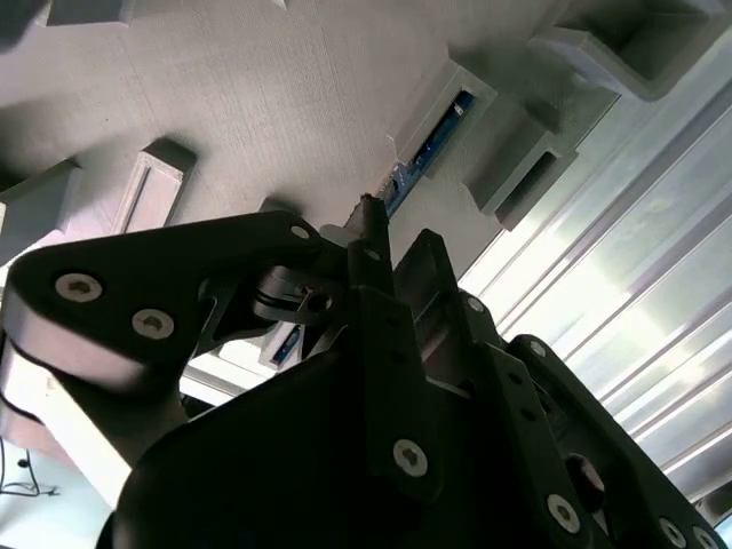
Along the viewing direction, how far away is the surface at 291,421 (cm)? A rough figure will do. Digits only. 7
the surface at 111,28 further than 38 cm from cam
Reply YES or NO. NO.
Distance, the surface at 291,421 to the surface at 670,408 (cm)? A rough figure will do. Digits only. 27
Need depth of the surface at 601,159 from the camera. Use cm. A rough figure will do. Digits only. 18
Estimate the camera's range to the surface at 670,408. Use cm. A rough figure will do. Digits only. 25
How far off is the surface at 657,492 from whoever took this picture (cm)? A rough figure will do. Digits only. 9
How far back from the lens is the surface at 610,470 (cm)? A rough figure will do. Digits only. 10
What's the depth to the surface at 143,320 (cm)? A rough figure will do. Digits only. 7
